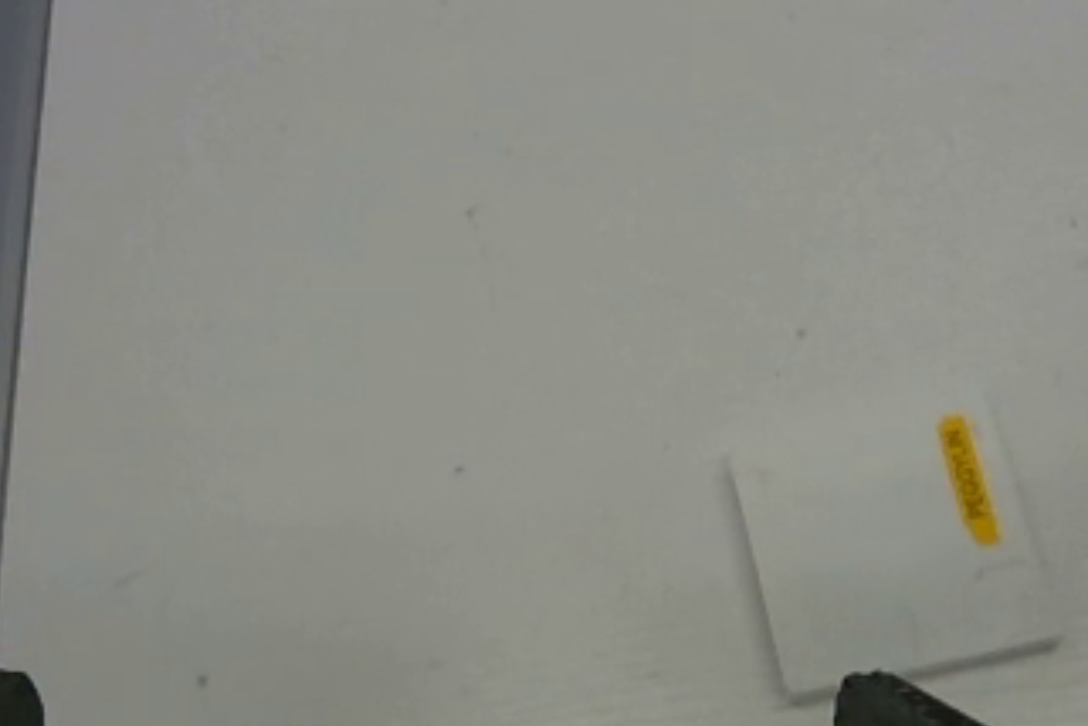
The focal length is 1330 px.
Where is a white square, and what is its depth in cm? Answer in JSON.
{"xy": [886, 510], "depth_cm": 37.1}
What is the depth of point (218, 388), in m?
0.458
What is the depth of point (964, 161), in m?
0.406
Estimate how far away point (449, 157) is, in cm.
45.9
